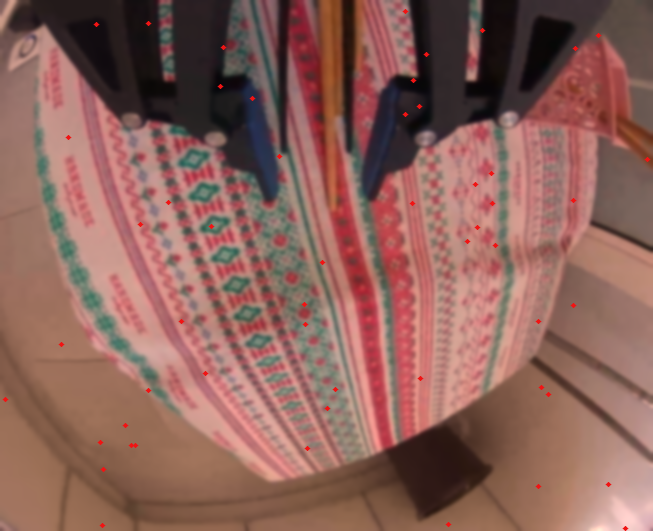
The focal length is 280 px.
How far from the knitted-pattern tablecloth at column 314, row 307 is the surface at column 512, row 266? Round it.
19 cm.

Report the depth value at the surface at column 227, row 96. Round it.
6 cm.

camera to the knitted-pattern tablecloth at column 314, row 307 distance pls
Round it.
16 cm.

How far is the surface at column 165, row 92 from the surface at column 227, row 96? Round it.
2 cm.

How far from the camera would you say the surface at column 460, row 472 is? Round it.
53 cm.

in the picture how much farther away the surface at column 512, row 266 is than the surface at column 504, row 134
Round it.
4 cm.

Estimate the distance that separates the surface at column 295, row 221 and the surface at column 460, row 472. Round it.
77 cm.

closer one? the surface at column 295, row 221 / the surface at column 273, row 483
The surface at column 295, row 221.

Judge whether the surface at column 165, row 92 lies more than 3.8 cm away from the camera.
Yes.

